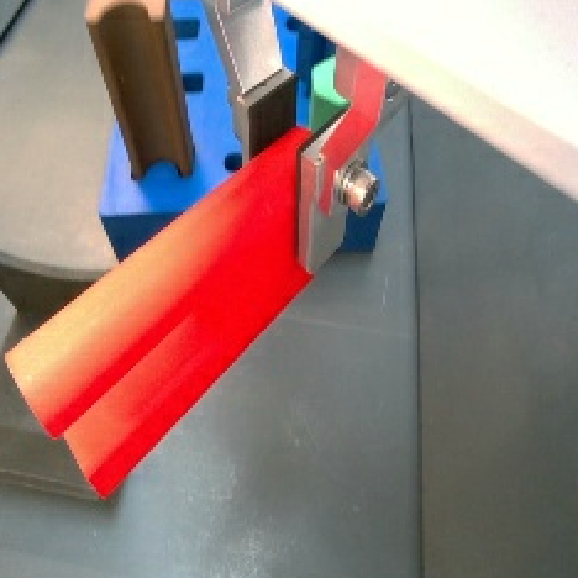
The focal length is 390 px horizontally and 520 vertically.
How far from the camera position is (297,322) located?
320 millimetres

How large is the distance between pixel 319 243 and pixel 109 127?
36.0 cm

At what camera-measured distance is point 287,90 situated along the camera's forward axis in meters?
0.128

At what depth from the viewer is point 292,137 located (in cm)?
12.7

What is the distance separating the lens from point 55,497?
0.256 metres

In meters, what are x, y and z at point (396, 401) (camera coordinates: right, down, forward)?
(0.082, 0.064, 0.295)

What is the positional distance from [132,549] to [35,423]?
100 millimetres

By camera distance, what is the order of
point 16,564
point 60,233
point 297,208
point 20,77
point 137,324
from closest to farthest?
point 137,324 → point 297,208 → point 16,564 → point 60,233 → point 20,77

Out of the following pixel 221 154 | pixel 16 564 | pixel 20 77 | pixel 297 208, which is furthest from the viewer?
pixel 20 77

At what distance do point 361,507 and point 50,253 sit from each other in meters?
0.307

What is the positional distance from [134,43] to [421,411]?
0.913 ft

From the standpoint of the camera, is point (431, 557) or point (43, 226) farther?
point (43, 226)

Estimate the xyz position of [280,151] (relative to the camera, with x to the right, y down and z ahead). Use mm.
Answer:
(-3, -33, 123)

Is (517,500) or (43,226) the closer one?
(517,500)

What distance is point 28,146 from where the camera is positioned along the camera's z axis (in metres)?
0.388

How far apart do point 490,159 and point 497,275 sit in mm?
85

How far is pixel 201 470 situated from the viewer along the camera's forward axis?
26.9 centimetres

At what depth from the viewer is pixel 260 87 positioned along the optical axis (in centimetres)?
12.4

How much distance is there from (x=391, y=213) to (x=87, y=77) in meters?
0.360

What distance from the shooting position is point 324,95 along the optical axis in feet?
0.924

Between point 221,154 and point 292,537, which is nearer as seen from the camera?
point 292,537

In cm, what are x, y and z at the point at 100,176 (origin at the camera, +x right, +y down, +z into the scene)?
(-18.8, -8.4, 37.5)

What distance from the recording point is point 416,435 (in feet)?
0.938
